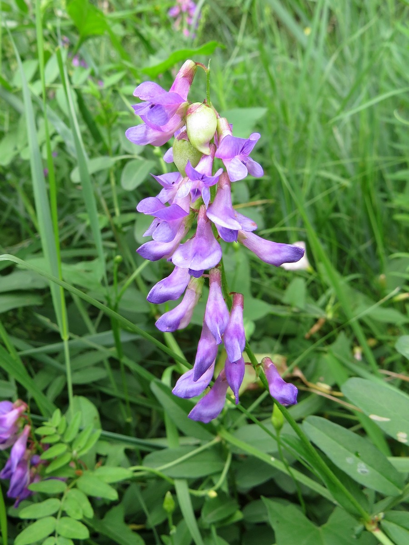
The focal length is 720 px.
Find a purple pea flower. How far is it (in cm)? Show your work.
Pixel: (162, 108)
Edge pixels: (138, 144), (192, 61)
Size in pixels = sqrt((192 - 138)^2 + (144 - 61)^2) = 99 px
True size ≈ 1.8 cm
Depth = focal length * true size / size in pixels = 720 * 1.8 / 99 = 13.1 cm
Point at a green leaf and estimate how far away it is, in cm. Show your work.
Pixel: (354, 455)
Edge pixels: (306, 419), (400, 490)
Size in pixels = sqrt((400 - 306)^2 + (490 - 419)^2) = 118 px
True size ≈ 2.4 cm
Depth = focal length * true size / size in pixels = 720 * 2.4 / 118 = 14.6 cm
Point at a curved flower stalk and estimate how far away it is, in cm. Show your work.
Pixel: (204, 240)
Edge pixels: (184, 64), (220, 411)
Size in pixels = sqrt((220 - 184)^2 + (411 - 64)^2) = 349 px
True size ≈ 6.2 cm
Depth = focal length * true size / size in pixels = 720 * 6.2 / 349 = 12.8 cm
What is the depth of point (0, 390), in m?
0.182
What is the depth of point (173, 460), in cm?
17.3
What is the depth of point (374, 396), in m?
0.148
